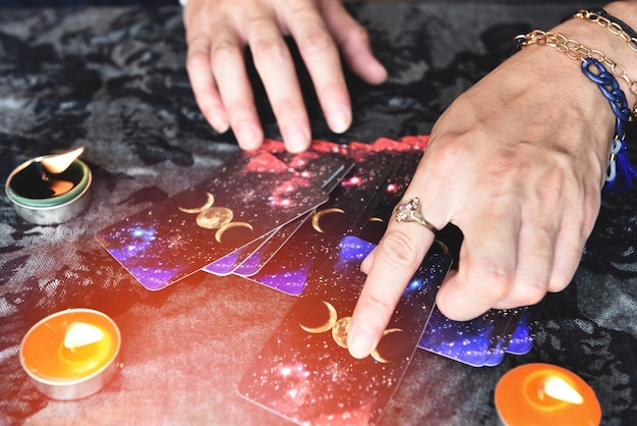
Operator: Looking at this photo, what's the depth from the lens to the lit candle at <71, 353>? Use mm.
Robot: Around 351 mm.
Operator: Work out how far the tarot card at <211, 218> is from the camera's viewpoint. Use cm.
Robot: Roughly 41.2 cm.
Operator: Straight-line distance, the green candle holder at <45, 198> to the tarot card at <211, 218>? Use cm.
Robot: Just about 7.5 cm.
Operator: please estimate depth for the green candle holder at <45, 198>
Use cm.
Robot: It's roughly 41.6 cm from the lens.
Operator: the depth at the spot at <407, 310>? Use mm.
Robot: The depth is 369 mm.
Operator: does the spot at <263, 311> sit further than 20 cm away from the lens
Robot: Yes.
